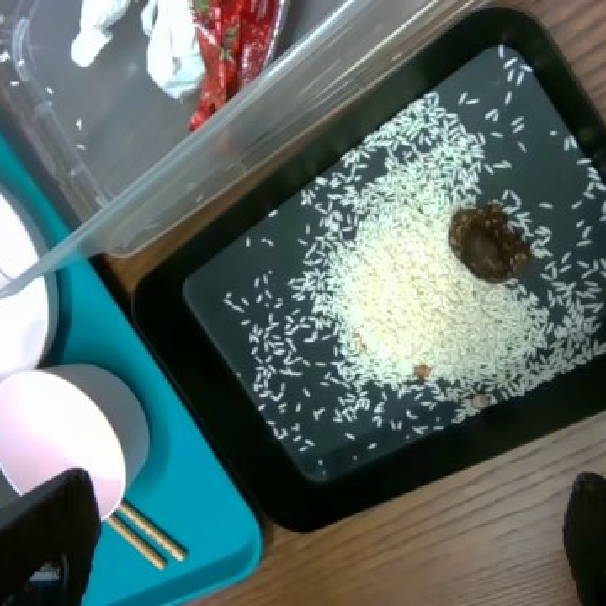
the white tissue located at (174, 64) left/right of gripper = left
distance, fingertips to the bowl located at (66, 409) = 381 millimetres
the white tissue located at (174, 64) z distance from camera = 291 millimetres
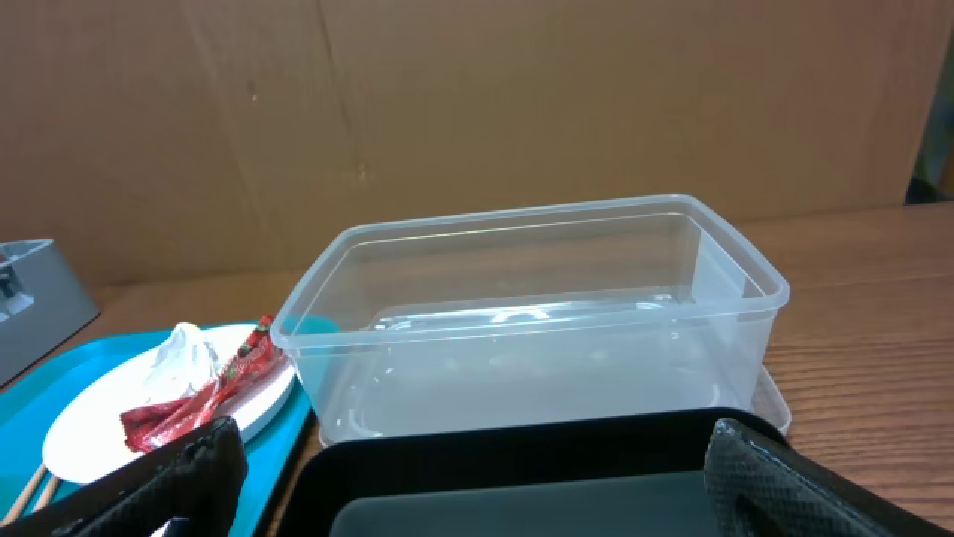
the plate located at (87, 452) left/right of gripper = left
distance, fingertips to the white tissue located at (187, 364) = 361 millimetres
the plate located at (87, 452) z distance from camera = 357 millimetres
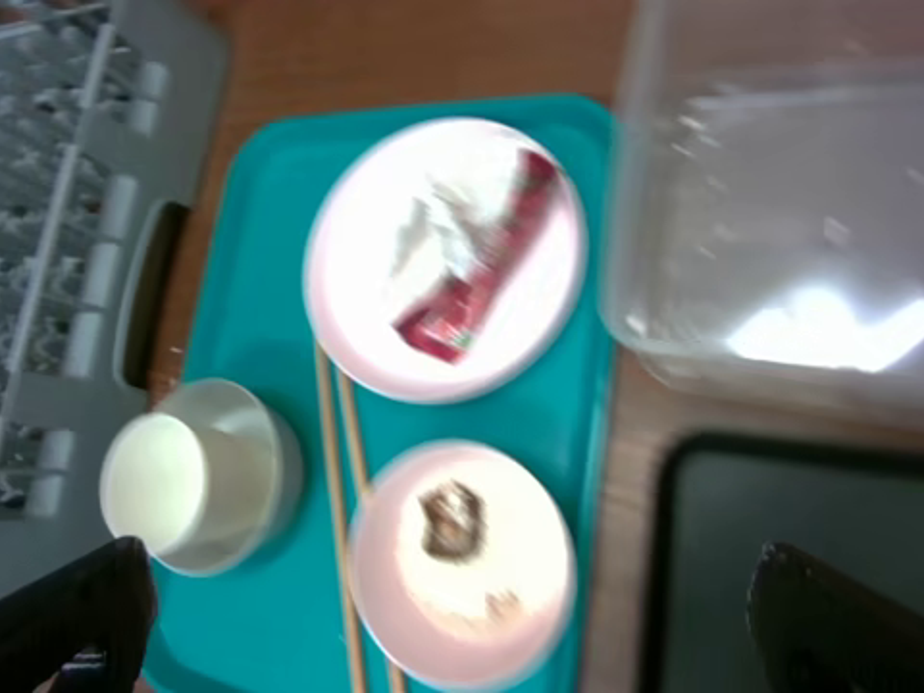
distance, fingertips to the red wrapper located at (439, 326) = 293 millimetres
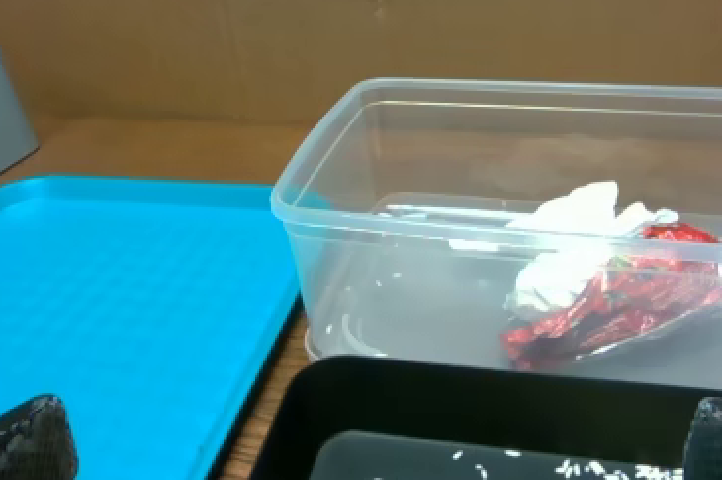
distance, fingertips to the red wrapper located at (651, 289) = 211 millimetres
